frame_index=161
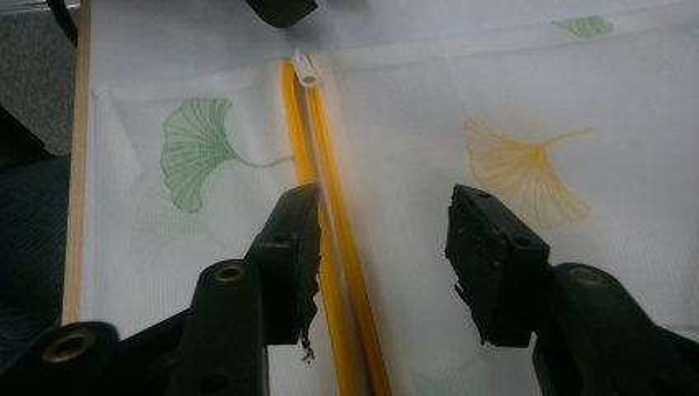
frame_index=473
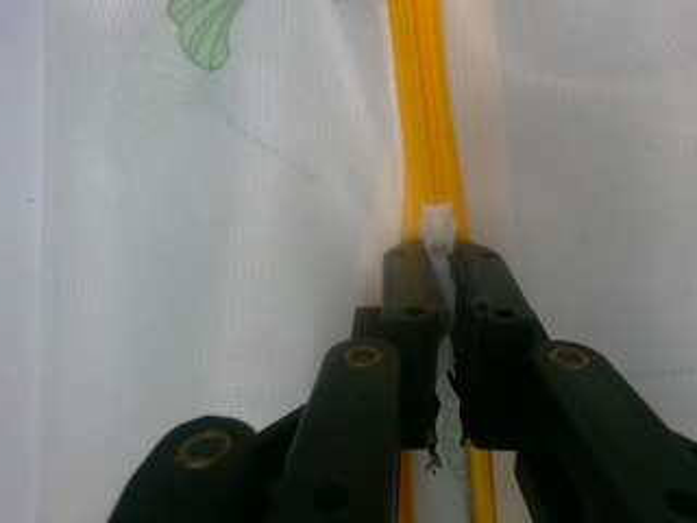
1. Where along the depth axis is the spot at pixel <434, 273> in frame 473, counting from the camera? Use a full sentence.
In camera coordinates, the spot at pixel <434, 273> in frame 473 has a depth of 10 cm.
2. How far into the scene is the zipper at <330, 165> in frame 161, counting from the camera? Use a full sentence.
The zipper at <330, 165> in frame 161 appears at a camera distance of 16 cm.
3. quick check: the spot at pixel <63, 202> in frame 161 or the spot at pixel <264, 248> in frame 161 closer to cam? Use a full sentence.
Of the spot at pixel <63, 202> in frame 161 and the spot at pixel <264, 248> in frame 161, the lower depth value goes to the spot at pixel <264, 248> in frame 161.
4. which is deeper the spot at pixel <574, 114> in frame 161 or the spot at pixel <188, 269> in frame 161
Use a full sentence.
Measured from the camera, the farther of the spot at pixel <574, 114> in frame 161 and the spot at pixel <188, 269> in frame 161 is the spot at pixel <574, 114> in frame 161.
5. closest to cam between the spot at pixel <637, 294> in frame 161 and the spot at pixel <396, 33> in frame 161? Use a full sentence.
Looking at the spot at pixel <637, 294> in frame 161 and the spot at pixel <396, 33> in frame 161, what sits nearer the lens is the spot at pixel <637, 294> in frame 161.
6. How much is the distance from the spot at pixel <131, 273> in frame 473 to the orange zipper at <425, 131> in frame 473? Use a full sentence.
The straight-line distance between the spot at pixel <131, 273> in frame 473 and the orange zipper at <425, 131> in frame 473 is 8 cm.
